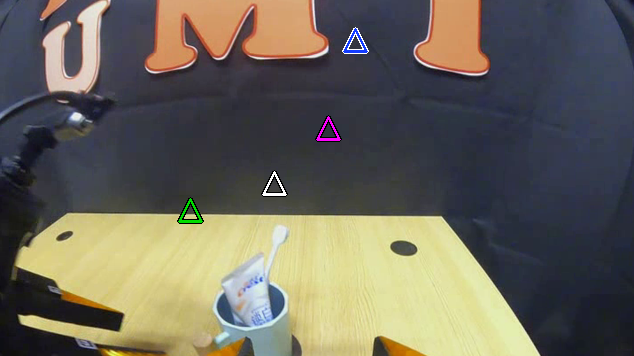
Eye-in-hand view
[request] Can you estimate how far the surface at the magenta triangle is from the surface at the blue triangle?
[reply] approx 8.5in
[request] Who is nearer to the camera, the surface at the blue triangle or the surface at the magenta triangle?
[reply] The surface at the blue triangle is closer to the camera.
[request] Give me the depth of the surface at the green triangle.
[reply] Roughly 26.6in.
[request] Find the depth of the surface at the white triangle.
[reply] The surface at the white triangle sits about 25.1in away.
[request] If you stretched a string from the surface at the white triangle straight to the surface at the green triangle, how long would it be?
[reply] Looks like 9.5in.
